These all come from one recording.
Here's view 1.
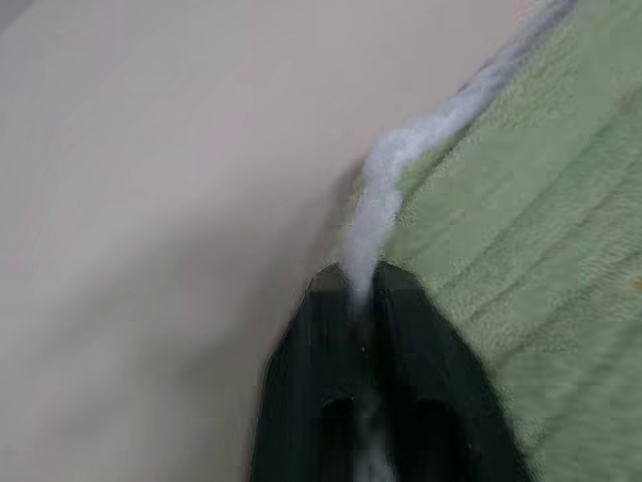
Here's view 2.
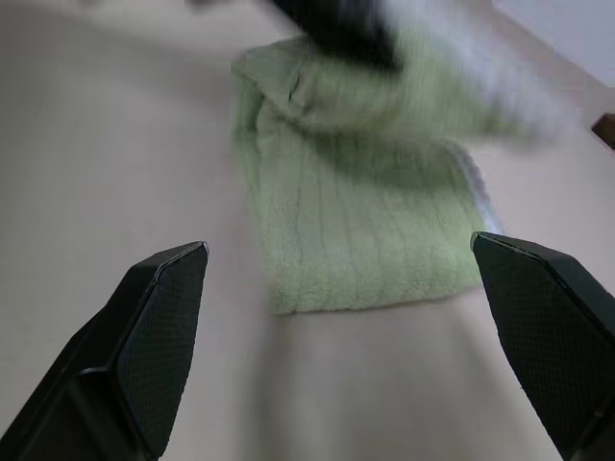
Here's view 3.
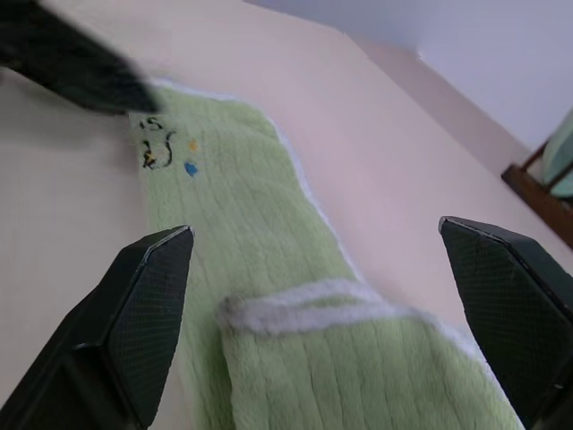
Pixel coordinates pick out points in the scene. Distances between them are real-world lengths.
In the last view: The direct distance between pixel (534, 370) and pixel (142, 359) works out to 7.3 cm.
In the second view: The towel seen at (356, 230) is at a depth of 18.3 cm.
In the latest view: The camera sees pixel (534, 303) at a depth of 6.4 cm.
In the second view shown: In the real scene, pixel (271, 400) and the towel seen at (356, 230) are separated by 8.6 cm, point to point.
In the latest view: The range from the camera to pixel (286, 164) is 25.5 cm.
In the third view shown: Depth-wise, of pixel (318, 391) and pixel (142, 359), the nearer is pixel (142, 359).
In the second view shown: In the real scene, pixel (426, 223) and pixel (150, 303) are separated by 16.1 cm, point to point.
